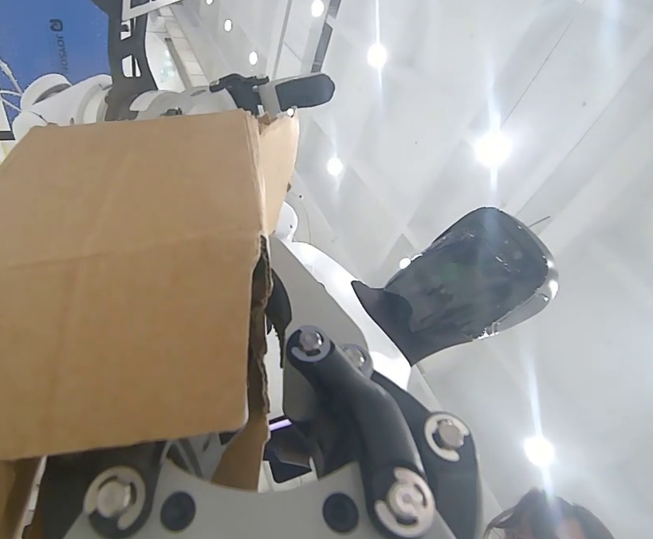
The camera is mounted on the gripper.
Input: What's the extra depth of point (457, 12) beyond point (264, 92)?
A. 6 feet
B. 13 feet
Output: B.
Input: What's the extra depth of point (452, 88) beyond the carton at (72, 294)?
A. 8 feet
B. 14 feet
C. 26 feet
Output: B.
Input: What's the extra depth of point (474, 406) beyond point (634, 527)?
A. 2 feet
B. 1 foot
C. 4 feet
Output: C.
Input: What's the extra depth of point (17, 56) beyond point (1, 275)?
A. 4 feet
B. 5 feet
C. 10 feet
D. 7 feet
Output: D.
Input: Taking depth into account, what's the distance between point (1, 275) and point (634, 527)?
A. 10 feet
B. 16 feet
C. 6 feet
D. 27 feet
Output: B.
Input: Taking depth into account, what's the distance between the carton at (72, 294) and point (452, 88)?
A. 29 feet
B. 10 feet
C. 17 feet
D. 50 feet
Output: C.
